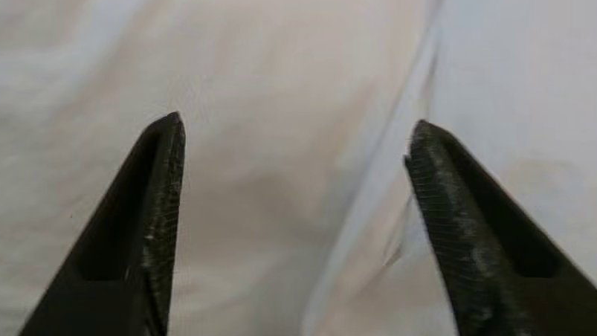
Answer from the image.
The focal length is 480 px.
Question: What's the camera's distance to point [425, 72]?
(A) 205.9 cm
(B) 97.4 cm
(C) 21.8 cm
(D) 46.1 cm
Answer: C

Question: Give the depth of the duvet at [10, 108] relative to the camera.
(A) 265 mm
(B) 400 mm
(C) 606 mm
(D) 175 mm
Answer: D

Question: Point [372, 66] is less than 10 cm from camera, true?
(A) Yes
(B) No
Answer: B

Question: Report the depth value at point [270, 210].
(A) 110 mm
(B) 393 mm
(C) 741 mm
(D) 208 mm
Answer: D

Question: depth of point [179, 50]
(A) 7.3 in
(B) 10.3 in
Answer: A

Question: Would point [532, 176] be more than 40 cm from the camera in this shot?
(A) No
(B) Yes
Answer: A

